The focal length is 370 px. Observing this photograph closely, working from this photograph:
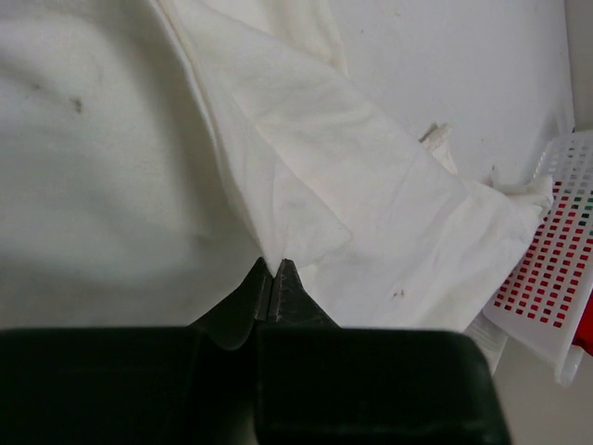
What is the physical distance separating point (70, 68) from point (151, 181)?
4.4 cm

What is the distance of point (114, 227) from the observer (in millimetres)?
133

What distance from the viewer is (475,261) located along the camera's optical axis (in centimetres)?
32.6

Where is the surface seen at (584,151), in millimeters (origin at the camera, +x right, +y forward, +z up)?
(388, 474, 98)

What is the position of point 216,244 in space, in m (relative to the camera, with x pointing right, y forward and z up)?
(-0.033, 0.163, -0.008)

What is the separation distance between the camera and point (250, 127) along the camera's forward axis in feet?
0.503

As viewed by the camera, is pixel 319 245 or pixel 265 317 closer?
pixel 265 317

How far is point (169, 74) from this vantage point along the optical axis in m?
0.131

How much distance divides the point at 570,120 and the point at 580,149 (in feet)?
0.409

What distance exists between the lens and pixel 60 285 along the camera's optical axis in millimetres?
124

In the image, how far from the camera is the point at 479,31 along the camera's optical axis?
29.3cm

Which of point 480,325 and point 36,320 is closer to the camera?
point 36,320

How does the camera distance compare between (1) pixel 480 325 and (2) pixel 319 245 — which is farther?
(1) pixel 480 325

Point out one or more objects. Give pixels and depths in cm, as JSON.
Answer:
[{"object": "cream-white t-shirt", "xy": [371, 195], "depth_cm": 20.9}]

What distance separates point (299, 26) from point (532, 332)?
44.2 centimetres

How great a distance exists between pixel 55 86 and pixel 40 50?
0.40 inches

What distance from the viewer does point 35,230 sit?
11.7cm

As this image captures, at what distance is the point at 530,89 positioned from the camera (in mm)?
408
